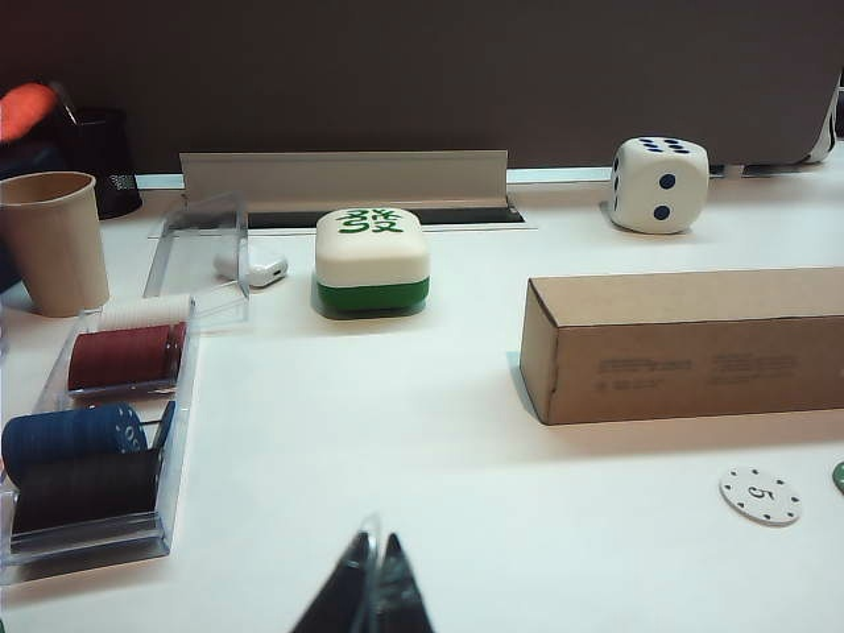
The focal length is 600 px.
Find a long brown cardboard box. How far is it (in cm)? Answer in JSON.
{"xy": [725, 342], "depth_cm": 34.0}
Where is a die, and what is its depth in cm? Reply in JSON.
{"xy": [661, 174], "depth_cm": 58.8}
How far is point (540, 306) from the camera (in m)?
0.35
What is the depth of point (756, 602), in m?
0.26
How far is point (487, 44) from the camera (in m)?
0.65
